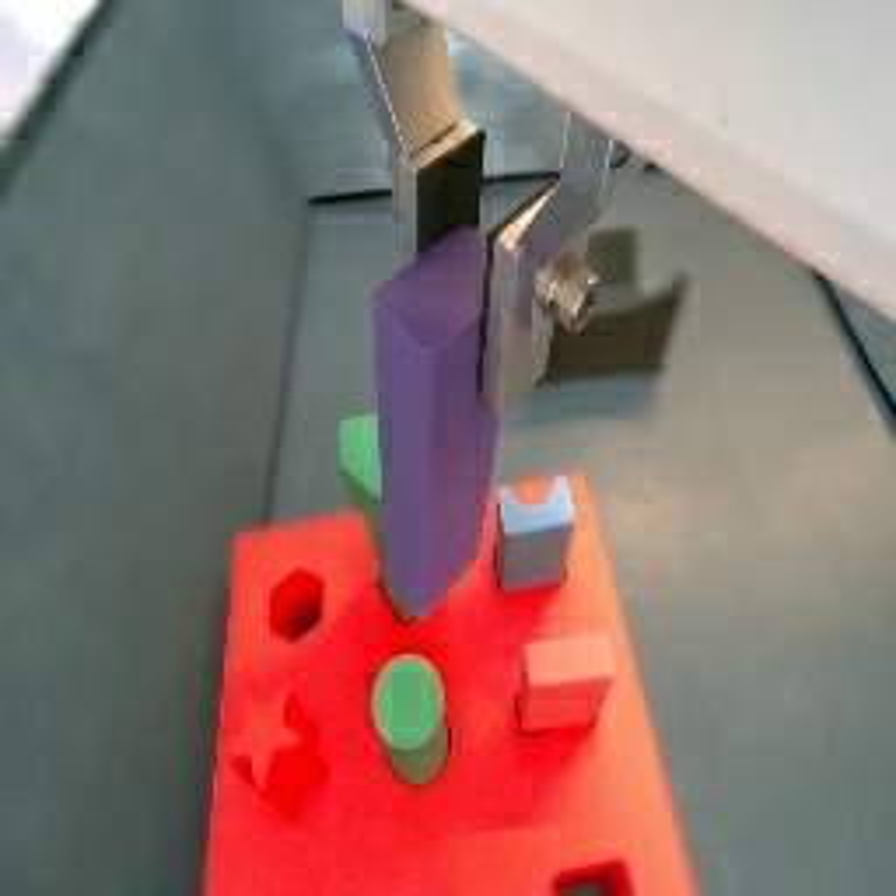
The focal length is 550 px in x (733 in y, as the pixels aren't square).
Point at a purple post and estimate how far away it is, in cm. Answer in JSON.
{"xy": [435, 428], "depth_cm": 13.8}
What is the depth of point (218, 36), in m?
0.571
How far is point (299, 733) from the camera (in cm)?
26.4
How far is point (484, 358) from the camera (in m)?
0.135
